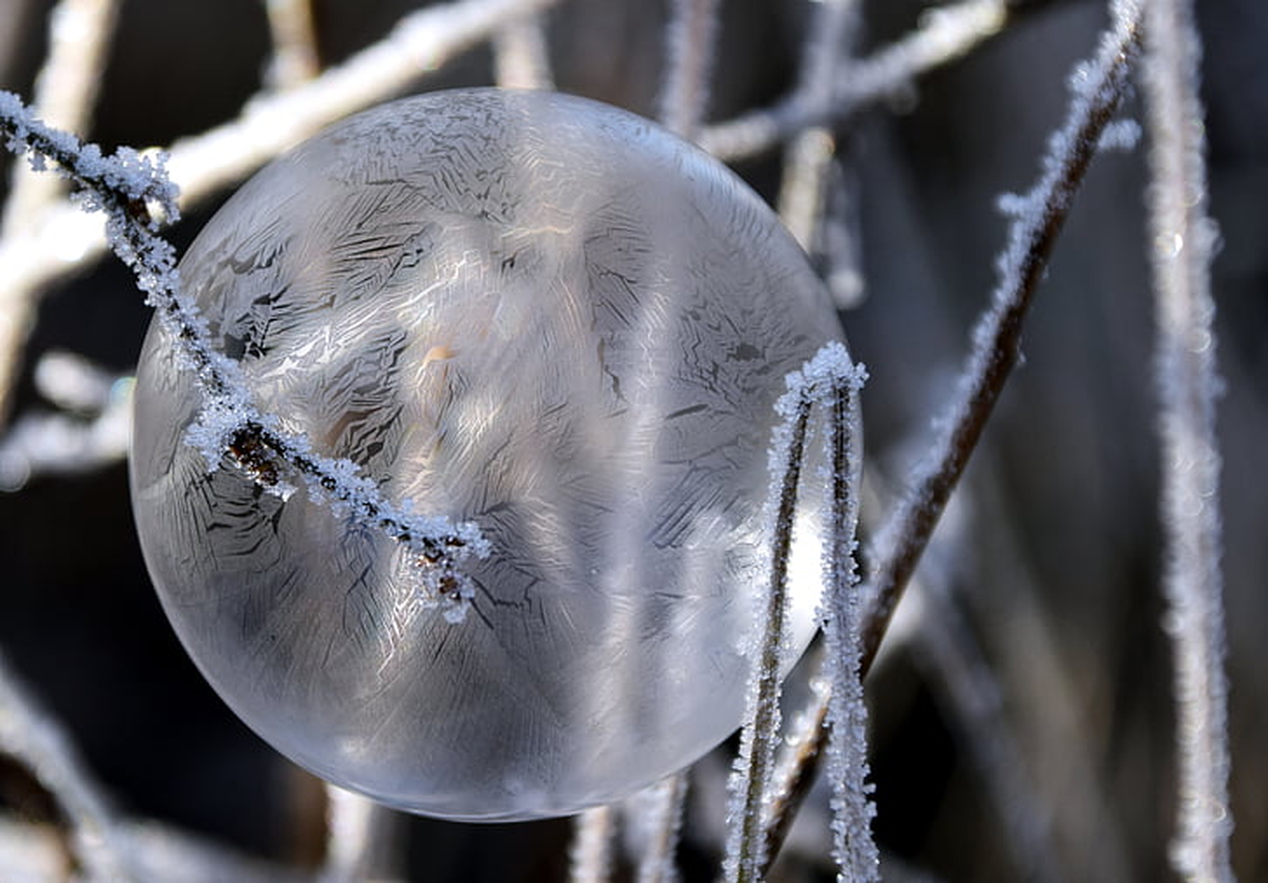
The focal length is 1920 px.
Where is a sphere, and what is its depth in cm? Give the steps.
Location: (502, 418)
Opposite edges: (439, 815), (544, 94)
Apparent span = √((544 − 439)² + (815 − 94)²) = 729 px
Actual span ≈ 5.0 cm
Distance = focal length × actual span ÷ apparent span = 1920 × 5.0 ÷ 729 = 13.2 cm
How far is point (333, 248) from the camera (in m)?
0.131
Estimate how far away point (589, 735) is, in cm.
13.4
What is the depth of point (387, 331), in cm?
12.9
